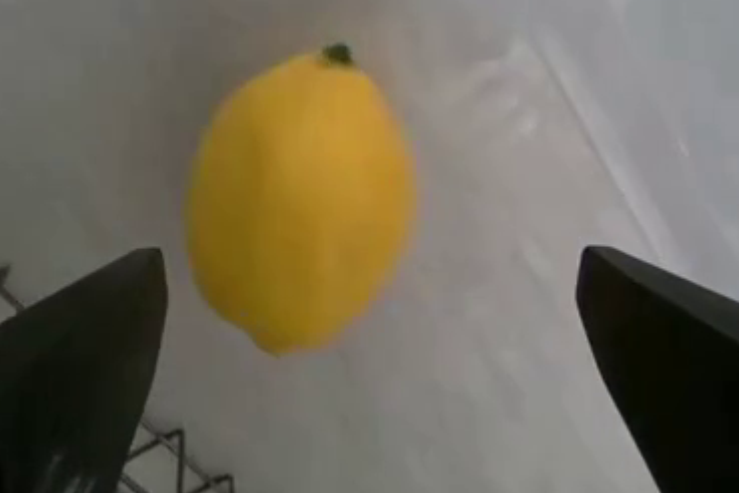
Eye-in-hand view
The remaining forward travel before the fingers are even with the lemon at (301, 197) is 0.009 m.
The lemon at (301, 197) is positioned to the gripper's left.
